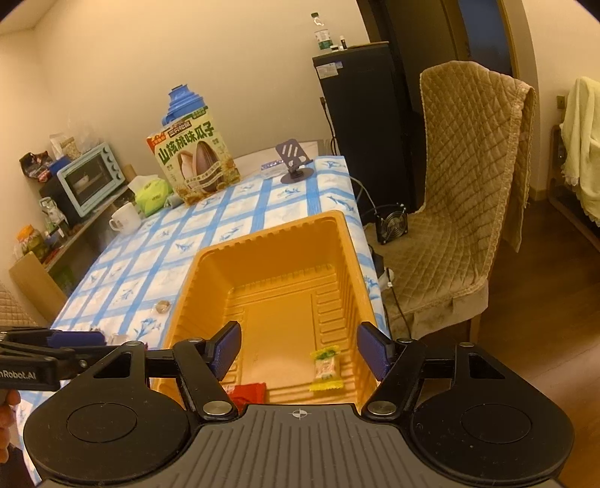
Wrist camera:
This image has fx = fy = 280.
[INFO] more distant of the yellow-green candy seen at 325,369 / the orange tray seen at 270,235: The orange tray
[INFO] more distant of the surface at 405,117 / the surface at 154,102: The surface at 154,102
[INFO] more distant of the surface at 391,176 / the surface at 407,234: The surface at 391,176
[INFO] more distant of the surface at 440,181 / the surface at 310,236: The surface at 440,181
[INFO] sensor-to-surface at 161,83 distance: 114.9cm
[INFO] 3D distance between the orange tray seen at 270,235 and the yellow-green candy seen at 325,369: 19.6cm
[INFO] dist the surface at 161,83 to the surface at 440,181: 141.9cm
